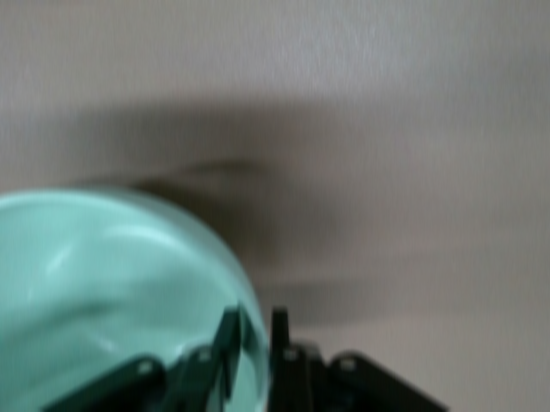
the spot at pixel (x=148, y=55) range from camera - 5.3 in
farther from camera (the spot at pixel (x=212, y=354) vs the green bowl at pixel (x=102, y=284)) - the green bowl at pixel (x=102, y=284)
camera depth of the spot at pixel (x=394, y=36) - 5.2 in
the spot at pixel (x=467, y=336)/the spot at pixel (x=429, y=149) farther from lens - the spot at pixel (x=467, y=336)
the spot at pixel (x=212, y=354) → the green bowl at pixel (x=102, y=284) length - 3.0 in
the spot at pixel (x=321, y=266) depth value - 6.4 in
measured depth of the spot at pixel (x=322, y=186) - 5.9 in
